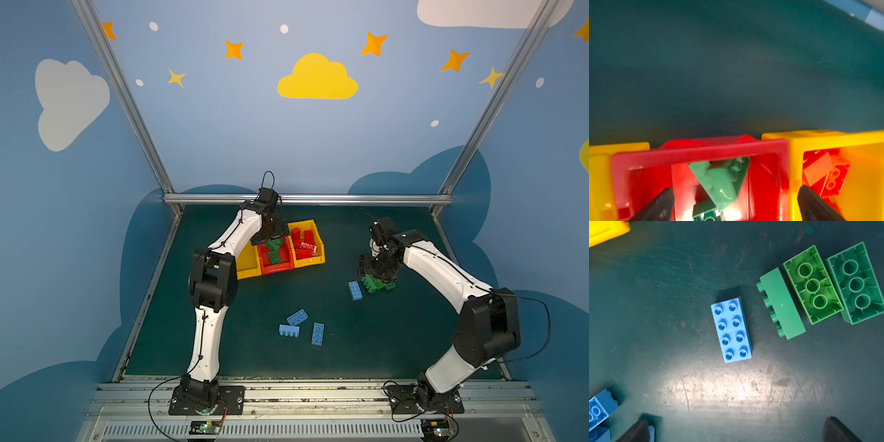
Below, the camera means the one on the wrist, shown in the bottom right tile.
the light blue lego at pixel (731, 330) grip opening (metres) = 0.032
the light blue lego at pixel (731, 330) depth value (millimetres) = 205
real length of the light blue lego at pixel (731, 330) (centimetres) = 6.3
